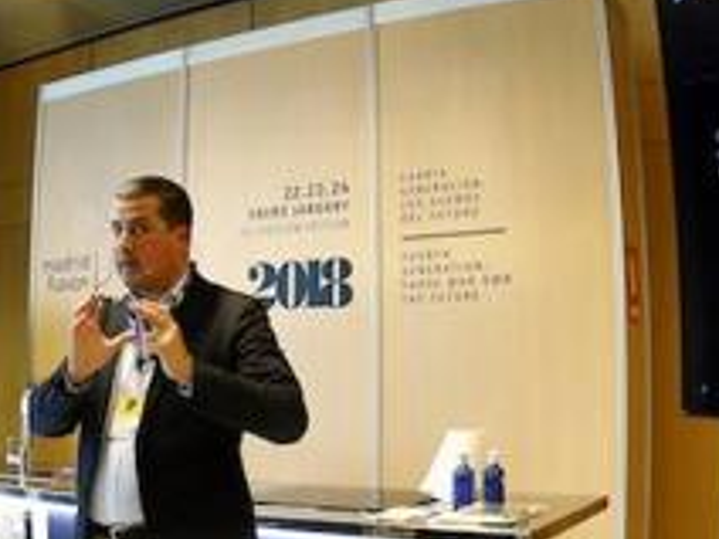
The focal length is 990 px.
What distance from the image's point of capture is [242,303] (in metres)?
2.23

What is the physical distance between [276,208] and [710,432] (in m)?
2.10

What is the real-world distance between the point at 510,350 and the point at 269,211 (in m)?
1.25

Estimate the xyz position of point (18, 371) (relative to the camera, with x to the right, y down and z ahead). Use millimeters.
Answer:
(-2169, 650, 6088)

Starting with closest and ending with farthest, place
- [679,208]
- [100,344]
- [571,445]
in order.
[679,208] → [100,344] → [571,445]

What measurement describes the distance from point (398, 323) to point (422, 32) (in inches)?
45.6

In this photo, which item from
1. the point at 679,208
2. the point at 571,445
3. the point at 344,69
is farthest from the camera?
the point at 344,69

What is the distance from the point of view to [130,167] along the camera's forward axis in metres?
4.80

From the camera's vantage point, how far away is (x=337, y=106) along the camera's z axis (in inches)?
167

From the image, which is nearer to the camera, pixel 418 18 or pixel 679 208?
pixel 679 208

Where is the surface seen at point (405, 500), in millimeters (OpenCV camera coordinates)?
(131, 693, 2901)

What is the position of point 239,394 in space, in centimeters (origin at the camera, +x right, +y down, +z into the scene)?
(-25, 26, 197)

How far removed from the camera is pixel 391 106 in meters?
4.11

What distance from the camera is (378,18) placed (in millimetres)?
4182

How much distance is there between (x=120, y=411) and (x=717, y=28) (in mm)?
1539

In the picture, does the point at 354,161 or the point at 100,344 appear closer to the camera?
the point at 100,344

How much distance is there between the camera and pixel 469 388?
379cm

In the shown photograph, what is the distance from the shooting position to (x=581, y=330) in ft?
12.0

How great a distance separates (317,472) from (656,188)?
6.29ft

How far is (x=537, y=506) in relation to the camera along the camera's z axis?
2726mm

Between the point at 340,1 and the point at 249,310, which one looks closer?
the point at 249,310

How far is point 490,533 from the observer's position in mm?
2261

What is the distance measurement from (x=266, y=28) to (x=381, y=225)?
4.26 feet
